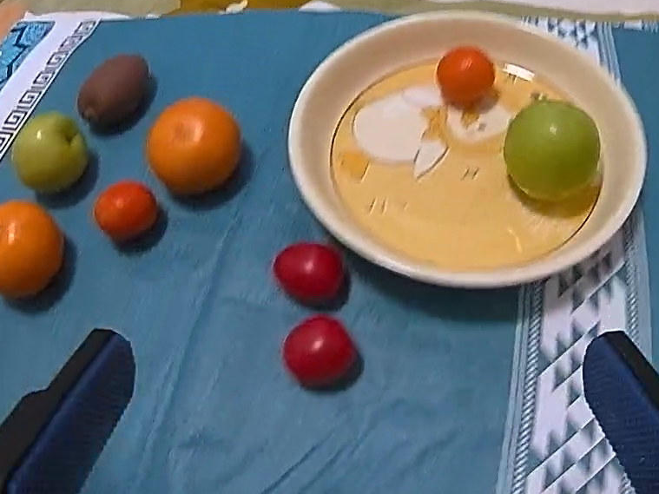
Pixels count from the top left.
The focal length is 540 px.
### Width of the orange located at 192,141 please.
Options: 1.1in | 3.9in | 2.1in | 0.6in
2.1in

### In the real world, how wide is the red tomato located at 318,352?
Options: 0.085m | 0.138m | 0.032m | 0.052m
0.032m

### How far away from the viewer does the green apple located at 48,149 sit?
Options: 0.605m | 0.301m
0.301m

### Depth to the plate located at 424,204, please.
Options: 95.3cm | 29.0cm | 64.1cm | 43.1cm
29.0cm

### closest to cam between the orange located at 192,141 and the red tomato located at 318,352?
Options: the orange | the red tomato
the red tomato

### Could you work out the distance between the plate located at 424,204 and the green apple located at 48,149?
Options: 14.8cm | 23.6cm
23.6cm

